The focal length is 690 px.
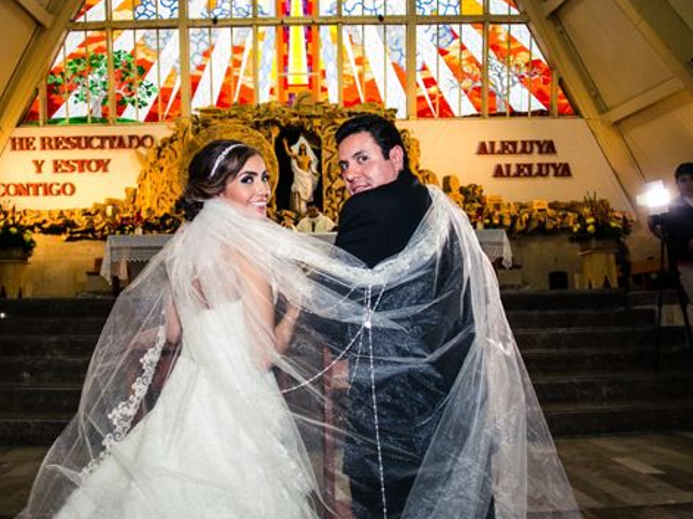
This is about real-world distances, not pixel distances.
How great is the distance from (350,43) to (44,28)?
4.82 meters

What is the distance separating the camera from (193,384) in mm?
1836

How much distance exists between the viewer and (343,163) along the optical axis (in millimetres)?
1927

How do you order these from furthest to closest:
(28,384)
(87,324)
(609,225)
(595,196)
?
(595,196), (609,225), (87,324), (28,384)

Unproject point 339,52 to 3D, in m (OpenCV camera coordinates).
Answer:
(-0.12, -3.32, 11.00)

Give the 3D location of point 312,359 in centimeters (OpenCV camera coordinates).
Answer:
(-9, 26, 185)

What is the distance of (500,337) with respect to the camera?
1.85 metres

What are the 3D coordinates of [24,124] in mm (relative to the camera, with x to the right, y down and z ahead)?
(-5040, -2115, 10502)

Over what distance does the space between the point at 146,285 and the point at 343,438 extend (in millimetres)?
737

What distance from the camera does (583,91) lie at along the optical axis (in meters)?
11.0

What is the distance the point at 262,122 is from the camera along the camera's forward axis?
29.8 ft

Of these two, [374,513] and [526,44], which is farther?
[526,44]

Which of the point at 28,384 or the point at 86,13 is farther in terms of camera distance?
the point at 86,13

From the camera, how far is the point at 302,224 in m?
8.09

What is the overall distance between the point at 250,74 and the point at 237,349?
9.76 meters

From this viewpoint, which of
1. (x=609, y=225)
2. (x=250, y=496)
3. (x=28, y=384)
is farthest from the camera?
(x=609, y=225)

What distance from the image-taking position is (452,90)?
36.6 feet

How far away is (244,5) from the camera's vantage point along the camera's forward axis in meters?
11.0

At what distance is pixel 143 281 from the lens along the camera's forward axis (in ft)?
6.69

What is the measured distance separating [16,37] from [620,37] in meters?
8.75

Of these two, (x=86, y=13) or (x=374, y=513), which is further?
(x=86, y=13)

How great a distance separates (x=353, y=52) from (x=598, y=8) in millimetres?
3645

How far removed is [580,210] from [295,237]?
833 centimetres
